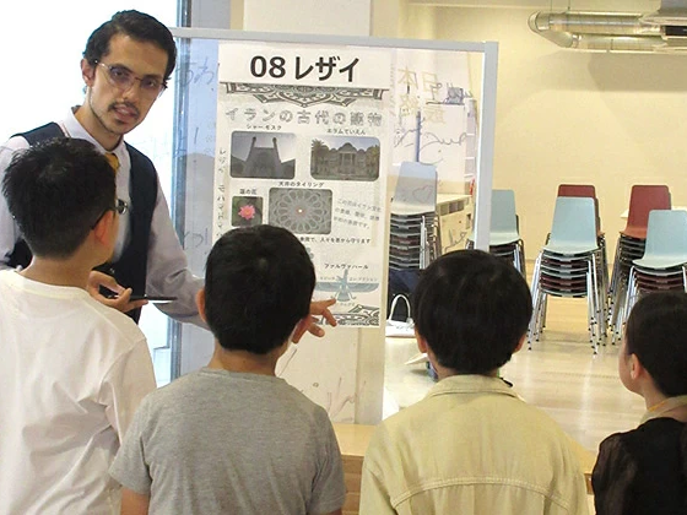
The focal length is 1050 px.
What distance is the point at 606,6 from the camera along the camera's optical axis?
1156cm

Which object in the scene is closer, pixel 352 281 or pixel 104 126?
pixel 104 126

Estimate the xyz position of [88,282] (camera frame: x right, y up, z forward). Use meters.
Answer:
(-0.49, -0.05, 2.04)

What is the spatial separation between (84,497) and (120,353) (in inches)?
10.0

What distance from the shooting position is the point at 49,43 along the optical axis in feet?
12.2

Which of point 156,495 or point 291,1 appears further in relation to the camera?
point 291,1

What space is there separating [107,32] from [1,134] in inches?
55.7

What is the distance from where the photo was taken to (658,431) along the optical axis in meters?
1.86

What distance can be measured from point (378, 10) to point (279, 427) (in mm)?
2132

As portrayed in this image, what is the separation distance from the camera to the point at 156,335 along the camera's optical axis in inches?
130

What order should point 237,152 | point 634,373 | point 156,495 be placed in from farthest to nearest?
point 237,152
point 634,373
point 156,495

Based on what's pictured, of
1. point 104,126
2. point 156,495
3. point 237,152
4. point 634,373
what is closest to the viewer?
point 156,495

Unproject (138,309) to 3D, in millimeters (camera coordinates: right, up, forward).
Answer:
(-477, -121, 2449)

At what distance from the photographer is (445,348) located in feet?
5.52

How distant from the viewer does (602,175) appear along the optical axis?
39.9 ft

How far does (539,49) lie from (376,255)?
9.74 meters

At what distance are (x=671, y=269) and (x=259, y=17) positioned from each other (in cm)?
465

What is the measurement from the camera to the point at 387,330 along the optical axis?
10.2 ft

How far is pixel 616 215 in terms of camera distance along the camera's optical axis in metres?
12.1

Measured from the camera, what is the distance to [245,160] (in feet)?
9.59

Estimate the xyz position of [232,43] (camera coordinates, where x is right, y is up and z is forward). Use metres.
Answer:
(-0.30, 0.59, 2.89)

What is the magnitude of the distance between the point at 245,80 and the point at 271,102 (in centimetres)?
9

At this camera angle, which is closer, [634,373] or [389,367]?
[634,373]
